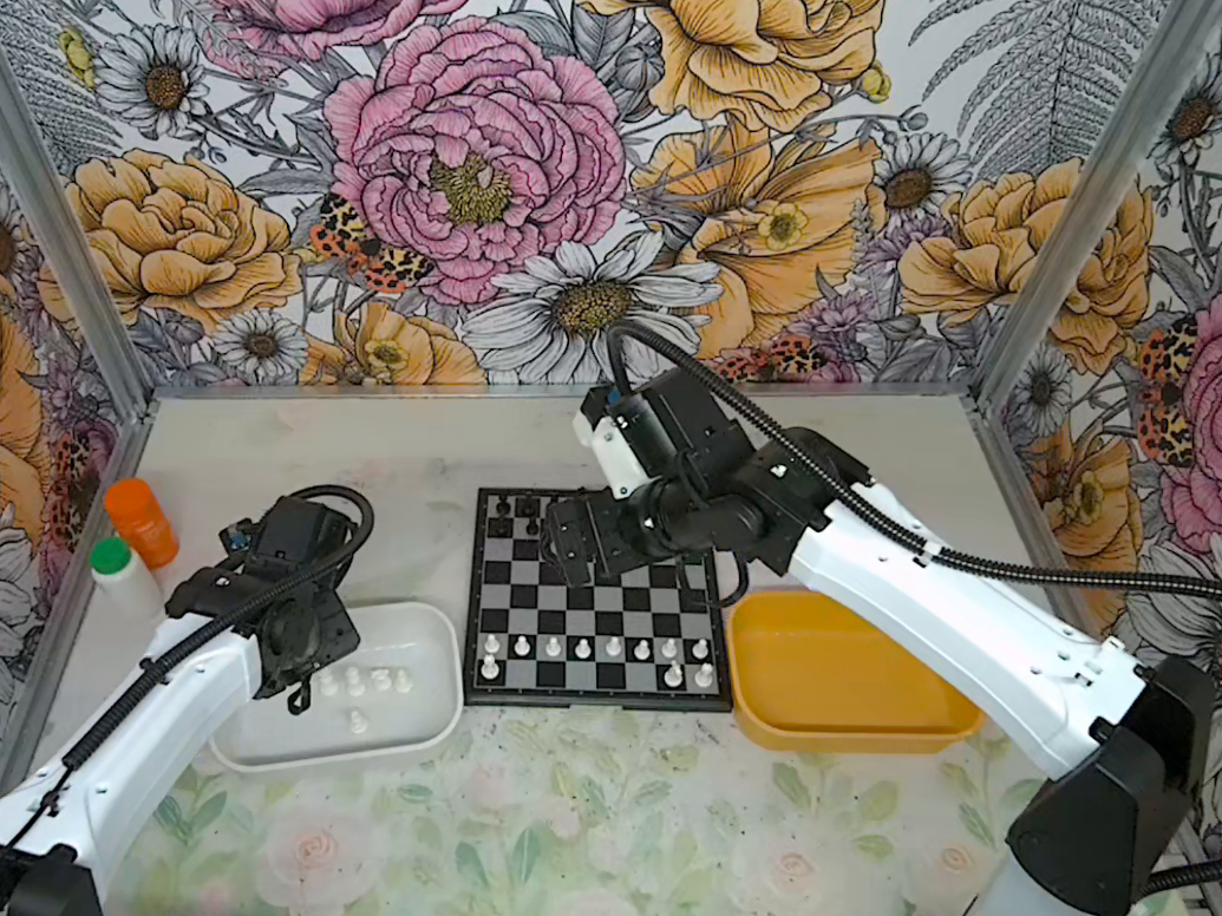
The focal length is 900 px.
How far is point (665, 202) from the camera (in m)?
1.069
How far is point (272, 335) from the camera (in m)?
1.220
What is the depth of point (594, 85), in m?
0.966
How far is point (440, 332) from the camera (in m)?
1.217
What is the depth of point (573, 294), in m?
1.169
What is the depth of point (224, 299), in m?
1.183
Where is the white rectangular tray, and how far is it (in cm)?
(399, 693), 94.1 cm
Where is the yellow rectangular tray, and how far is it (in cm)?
(783, 666), 99.1 cm
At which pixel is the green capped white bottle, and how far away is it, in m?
(126, 587), 0.953 m
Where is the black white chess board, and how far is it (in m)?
(648, 638), 0.964 m
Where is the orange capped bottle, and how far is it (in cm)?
(134, 504), 97.8 cm
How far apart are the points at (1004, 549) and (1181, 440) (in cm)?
23.0
